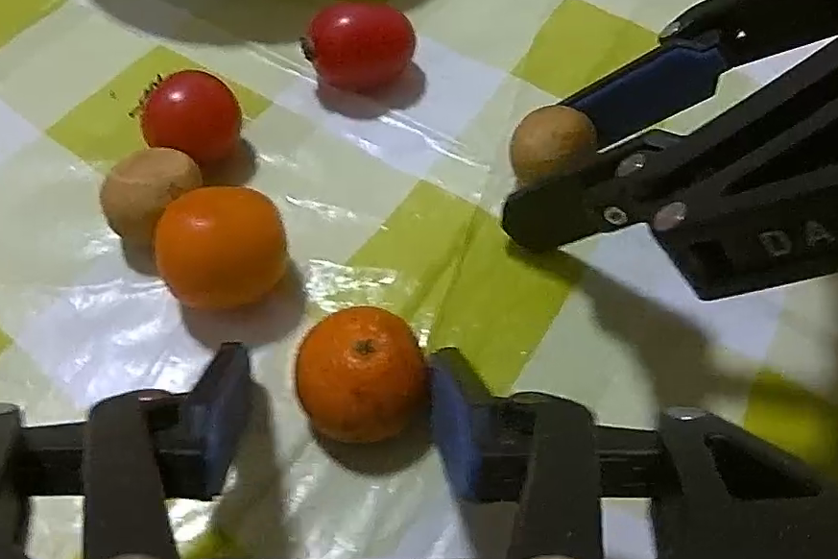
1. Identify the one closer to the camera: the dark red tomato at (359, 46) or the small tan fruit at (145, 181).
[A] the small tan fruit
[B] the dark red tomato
A
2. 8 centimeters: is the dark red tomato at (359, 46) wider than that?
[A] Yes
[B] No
B
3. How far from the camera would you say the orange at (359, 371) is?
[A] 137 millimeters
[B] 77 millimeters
A
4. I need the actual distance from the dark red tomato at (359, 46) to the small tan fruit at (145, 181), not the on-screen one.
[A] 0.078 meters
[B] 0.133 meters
A
